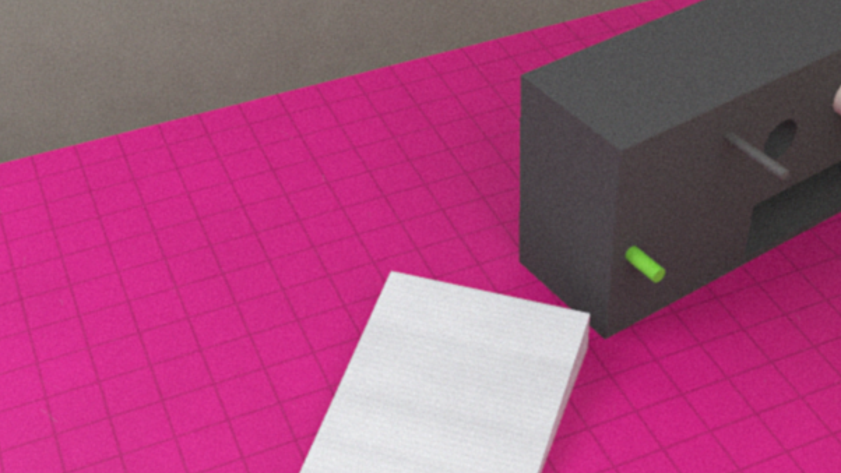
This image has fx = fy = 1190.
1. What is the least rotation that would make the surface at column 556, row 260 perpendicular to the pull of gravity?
around 90°
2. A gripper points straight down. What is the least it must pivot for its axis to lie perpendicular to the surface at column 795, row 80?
around 90°
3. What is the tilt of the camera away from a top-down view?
around 50°
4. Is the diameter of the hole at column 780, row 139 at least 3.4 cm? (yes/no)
no
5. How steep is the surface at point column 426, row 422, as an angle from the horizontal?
around 10°
